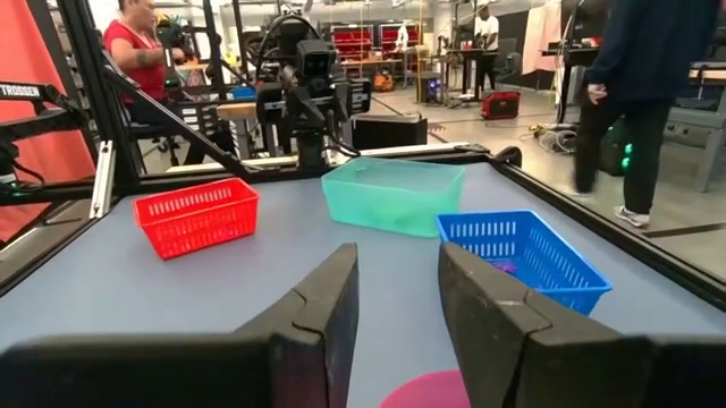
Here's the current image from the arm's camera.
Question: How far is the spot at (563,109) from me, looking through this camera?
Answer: Around 3517 mm.

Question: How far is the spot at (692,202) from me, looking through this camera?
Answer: Around 2357 mm.

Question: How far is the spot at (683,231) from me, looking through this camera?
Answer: Around 2010 mm.

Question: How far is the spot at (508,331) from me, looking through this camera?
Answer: Around 65 mm.

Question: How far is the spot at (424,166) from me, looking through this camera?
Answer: Around 585 mm.

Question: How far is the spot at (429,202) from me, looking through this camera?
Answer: Around 462 mm.

